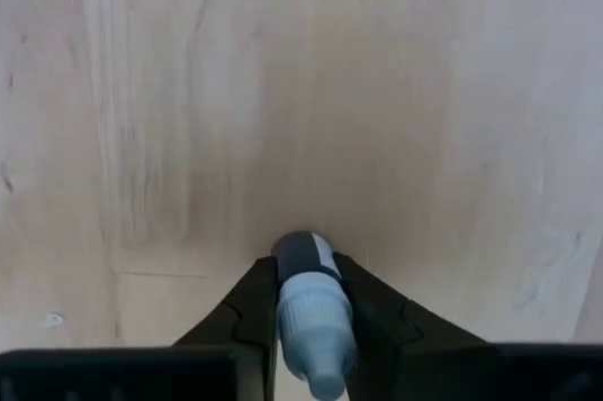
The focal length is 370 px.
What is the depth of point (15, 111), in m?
0.10
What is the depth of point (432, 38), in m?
0.09
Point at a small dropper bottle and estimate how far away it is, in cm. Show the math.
Pixel: (309, 306)
Endpoints: (277, 319), (352, 312)
Span in pixels = √((352 - 277)² + (319 - 312)²) = 75 px
Physical span ≈ 1.5 cm
Distance from the camera = focal length · physical span / span in pixels = 370 · 1.5 / 75 = 7.4 cm
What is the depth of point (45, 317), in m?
0.12
